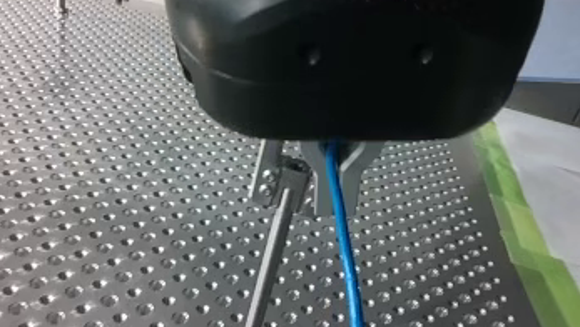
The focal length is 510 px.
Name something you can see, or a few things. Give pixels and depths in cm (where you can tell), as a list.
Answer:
- blue cable (343, 254)
- thin plain metal post (268, 269): 22.8 cm

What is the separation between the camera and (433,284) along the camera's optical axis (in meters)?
0.357

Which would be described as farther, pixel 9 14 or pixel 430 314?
pixel 9 14

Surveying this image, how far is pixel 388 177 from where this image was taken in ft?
1.594

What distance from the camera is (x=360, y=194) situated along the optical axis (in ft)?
1.455

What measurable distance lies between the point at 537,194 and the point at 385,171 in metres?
0.177

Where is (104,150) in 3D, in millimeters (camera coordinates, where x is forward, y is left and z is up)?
(412, 149, 10)

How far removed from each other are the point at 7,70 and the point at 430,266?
0.429 m

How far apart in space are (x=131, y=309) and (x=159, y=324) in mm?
18

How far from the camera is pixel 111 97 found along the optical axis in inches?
19.62

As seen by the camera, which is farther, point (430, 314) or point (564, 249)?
point (564, 249)

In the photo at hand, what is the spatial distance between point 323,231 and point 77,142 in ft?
0.691

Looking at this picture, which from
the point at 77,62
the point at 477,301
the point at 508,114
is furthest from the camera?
the point at 508,114

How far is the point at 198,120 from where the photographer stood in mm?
497

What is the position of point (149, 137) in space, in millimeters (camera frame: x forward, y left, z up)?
(448, 123, 23)

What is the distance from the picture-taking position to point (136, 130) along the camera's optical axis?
45.2cm

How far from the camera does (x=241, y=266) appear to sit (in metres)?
0.328

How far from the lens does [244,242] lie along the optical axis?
35.5cm
